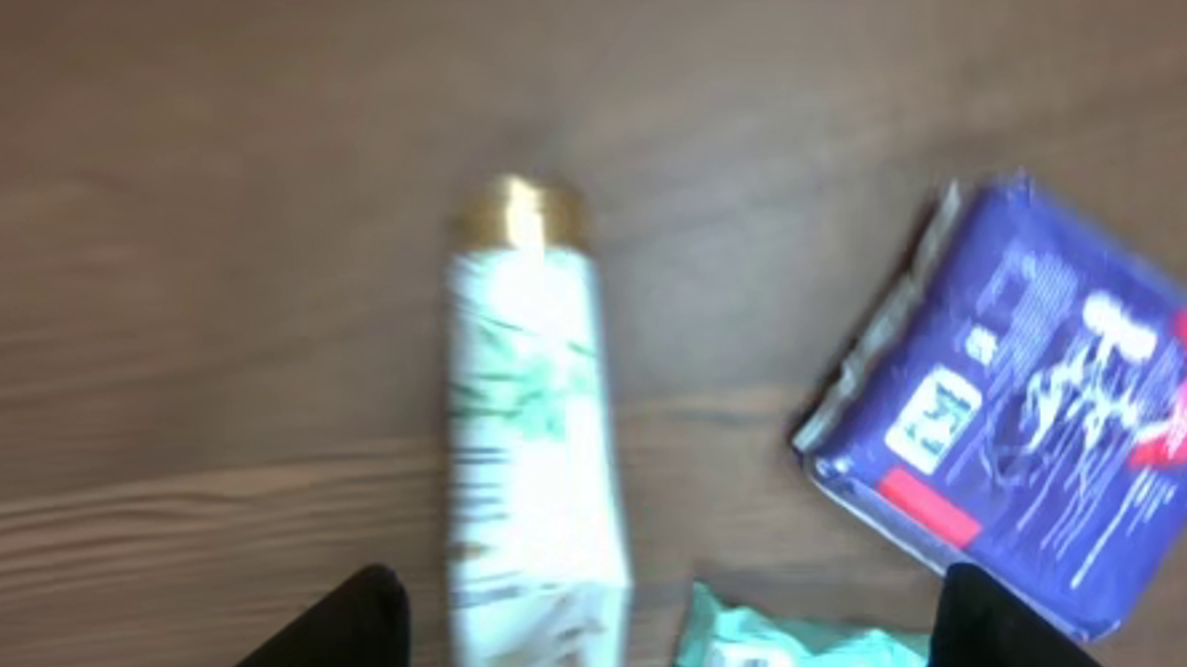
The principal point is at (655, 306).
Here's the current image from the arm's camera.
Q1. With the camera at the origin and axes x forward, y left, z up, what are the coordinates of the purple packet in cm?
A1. (30.0, -12.7, -4.2)

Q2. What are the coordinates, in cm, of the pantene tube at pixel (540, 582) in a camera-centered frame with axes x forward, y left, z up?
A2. (30.2, 4.0, -9.6)

